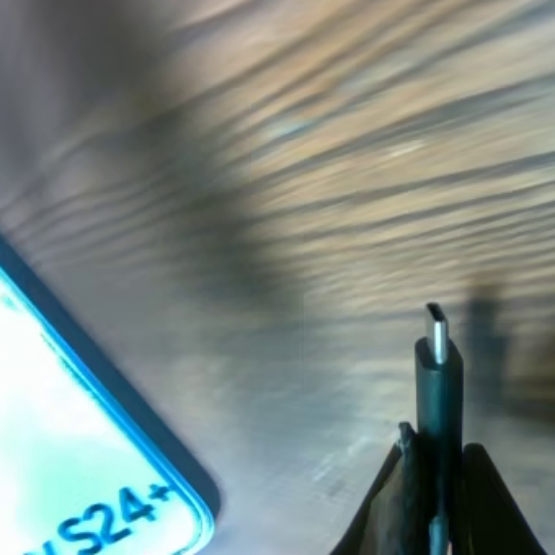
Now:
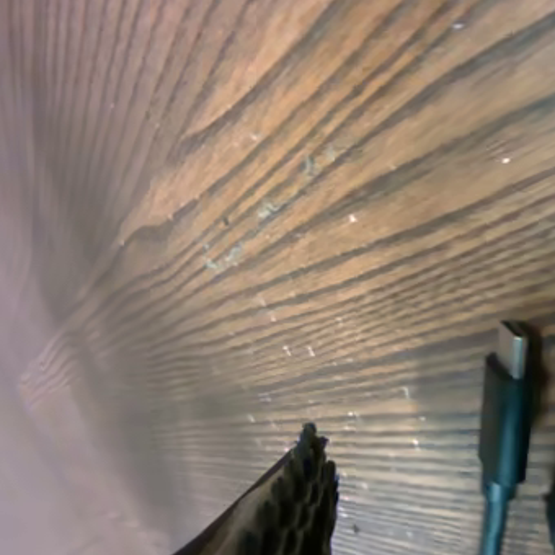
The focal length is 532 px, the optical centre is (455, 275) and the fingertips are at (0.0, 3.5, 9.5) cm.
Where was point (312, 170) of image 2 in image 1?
[352, 88]
